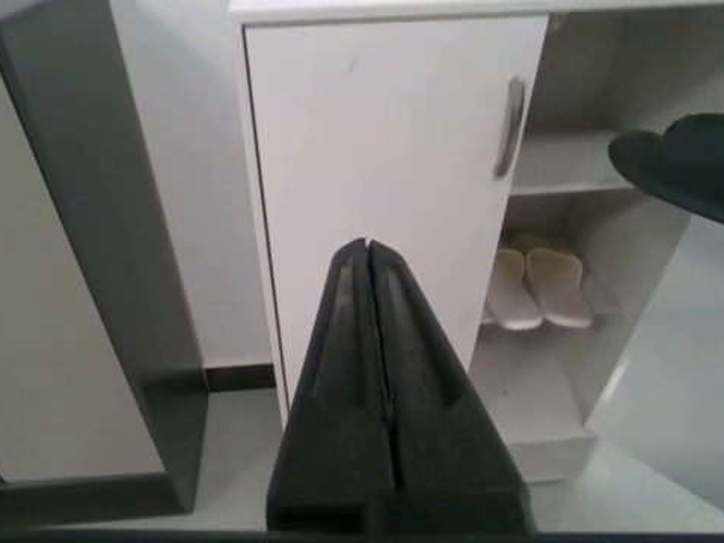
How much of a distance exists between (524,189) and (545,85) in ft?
0.872

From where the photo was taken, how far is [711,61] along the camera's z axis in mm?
651

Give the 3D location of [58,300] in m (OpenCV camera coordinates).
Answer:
(-0.387, 0.037, 0.601)

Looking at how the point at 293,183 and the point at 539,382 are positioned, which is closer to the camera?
the point at 293,183

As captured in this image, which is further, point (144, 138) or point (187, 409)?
point (187, 409)

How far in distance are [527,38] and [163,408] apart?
0.768 m

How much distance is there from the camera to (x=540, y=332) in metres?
1.116

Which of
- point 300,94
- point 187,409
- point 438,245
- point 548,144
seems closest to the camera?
point 300,94

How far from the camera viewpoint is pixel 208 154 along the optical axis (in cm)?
83.7

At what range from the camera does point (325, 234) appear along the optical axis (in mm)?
593

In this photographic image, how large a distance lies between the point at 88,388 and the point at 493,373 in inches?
29.80

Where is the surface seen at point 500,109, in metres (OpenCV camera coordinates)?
(0.143, -0.169, 0.526)

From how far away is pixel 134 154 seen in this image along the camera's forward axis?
30.01 inches

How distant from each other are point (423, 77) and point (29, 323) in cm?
57.4

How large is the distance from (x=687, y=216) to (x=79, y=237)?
0.779 m

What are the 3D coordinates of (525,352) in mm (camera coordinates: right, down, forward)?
(350, 173, 1078)

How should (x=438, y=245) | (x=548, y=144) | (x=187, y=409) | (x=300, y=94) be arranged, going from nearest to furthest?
1. (x=300, y=94)
2. (x=438, y=245)
3. (x=548, y=144)
4. (x=187, y=409)

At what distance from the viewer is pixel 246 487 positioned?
100.2 cm

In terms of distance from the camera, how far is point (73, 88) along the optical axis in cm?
55.7

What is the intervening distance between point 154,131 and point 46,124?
0.318m

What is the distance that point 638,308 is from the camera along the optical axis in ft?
2.587

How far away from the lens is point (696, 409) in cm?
77.7

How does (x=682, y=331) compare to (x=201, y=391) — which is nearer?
(x=682, y=331)
